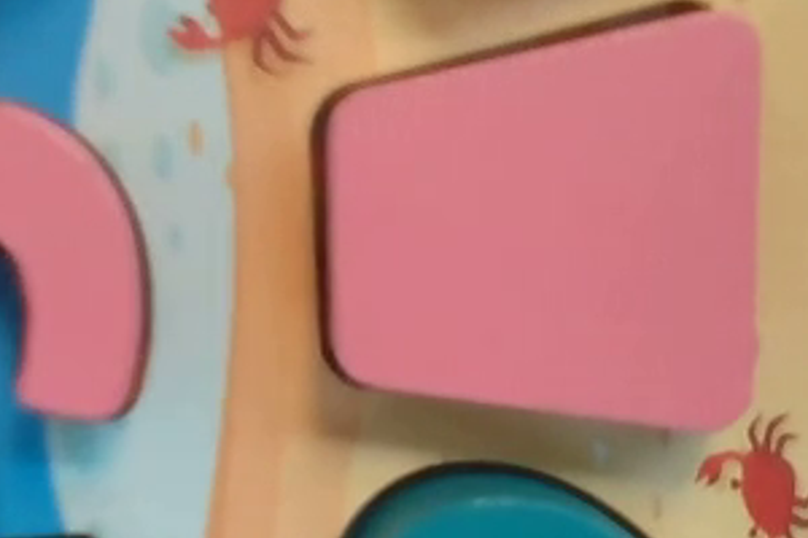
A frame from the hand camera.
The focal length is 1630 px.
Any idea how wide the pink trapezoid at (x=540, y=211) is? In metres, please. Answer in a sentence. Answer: From the image, the width of the pink trapezoid at (x=540, y=211) is estimated at 0.034 metres.
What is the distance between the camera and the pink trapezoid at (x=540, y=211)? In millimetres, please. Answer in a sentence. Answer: Along the camera's viewing axis, the pink trapezoid at (x=540, y=211) is 127 millimetres out.
